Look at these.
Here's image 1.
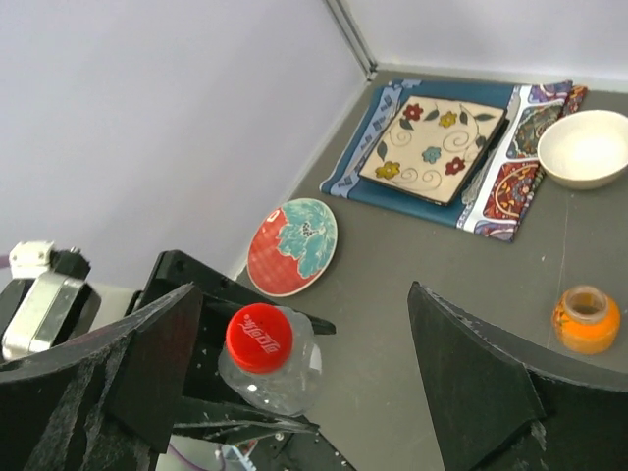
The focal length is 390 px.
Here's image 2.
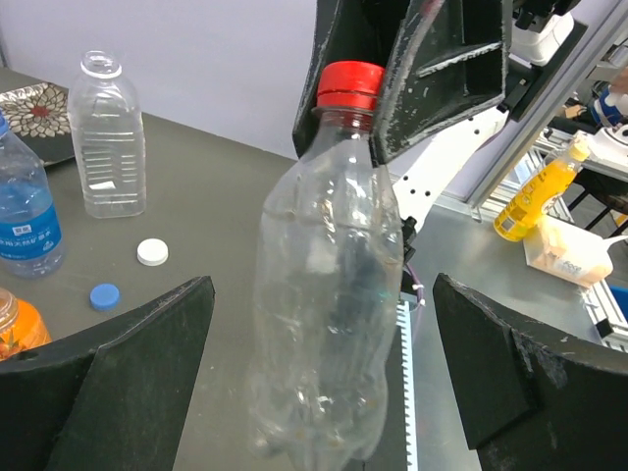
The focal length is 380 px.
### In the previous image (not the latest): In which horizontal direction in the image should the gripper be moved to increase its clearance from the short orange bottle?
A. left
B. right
A

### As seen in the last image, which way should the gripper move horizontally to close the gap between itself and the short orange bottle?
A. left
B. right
A

